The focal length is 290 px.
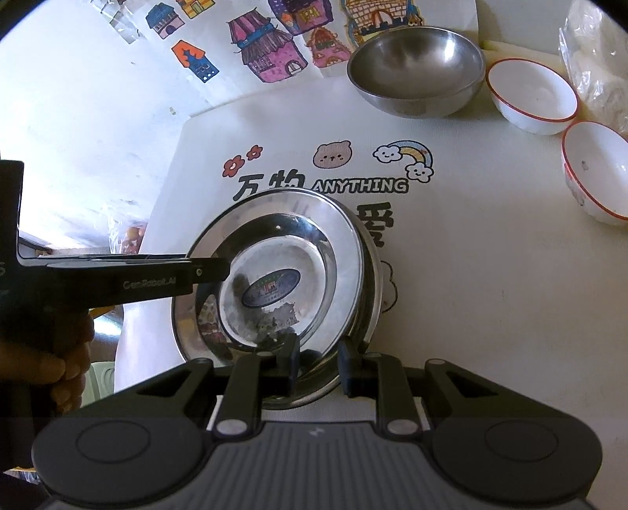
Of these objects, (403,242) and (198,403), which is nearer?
(198,403)

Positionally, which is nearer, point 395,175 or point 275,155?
point 395,175

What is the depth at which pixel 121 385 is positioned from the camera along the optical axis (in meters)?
0.305

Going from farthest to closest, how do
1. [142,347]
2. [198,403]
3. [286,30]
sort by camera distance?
[142,347]
[286,30]
[198,403]

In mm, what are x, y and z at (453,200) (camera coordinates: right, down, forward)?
(105, -55, 205)

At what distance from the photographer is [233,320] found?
0.610 ft

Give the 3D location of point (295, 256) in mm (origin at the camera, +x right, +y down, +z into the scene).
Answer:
(-14, -9, 186)

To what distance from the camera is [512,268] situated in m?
0.173

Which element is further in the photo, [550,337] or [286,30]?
[286,30]

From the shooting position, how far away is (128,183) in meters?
0.686

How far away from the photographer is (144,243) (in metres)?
0.360

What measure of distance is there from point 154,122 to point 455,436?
1.945ft

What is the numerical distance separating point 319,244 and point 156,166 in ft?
2.003

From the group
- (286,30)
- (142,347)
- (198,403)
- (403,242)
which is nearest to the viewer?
(198,403)

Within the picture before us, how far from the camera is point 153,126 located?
439mm

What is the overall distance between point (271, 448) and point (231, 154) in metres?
0.347

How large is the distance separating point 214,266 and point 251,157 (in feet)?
0.600

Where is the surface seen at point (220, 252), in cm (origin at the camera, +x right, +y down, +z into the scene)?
(-7.0, -1.3, 20.4)

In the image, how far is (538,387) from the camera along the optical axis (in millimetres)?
142

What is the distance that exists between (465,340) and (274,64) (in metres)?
0.368

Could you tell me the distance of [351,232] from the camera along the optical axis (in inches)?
6.26

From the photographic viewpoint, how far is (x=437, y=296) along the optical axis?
0.631 ft

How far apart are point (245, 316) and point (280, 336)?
0.030 m
